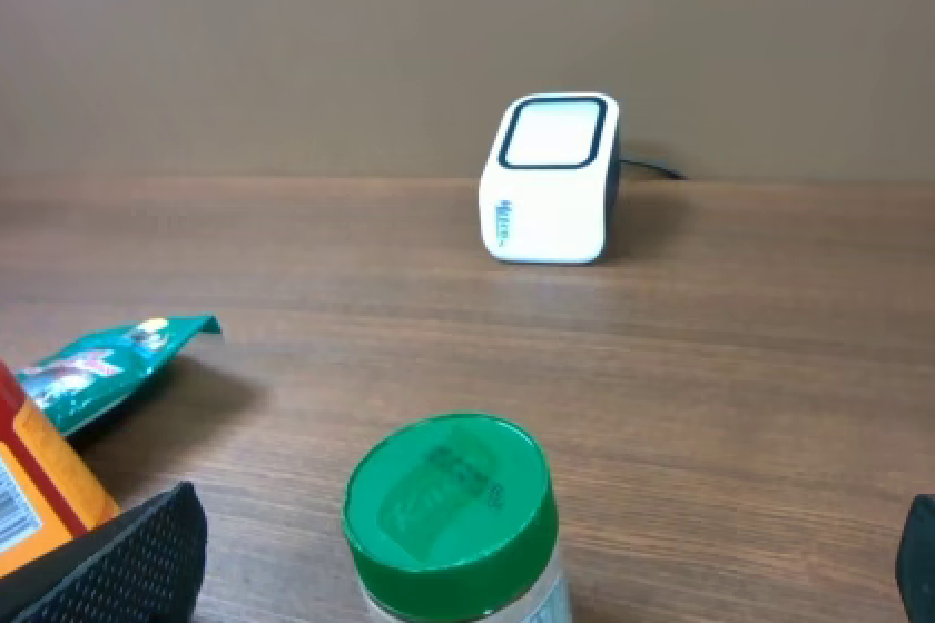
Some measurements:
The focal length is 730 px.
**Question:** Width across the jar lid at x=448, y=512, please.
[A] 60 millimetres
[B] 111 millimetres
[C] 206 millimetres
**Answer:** A

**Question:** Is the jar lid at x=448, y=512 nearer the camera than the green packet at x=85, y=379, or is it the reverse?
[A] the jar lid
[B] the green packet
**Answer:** A

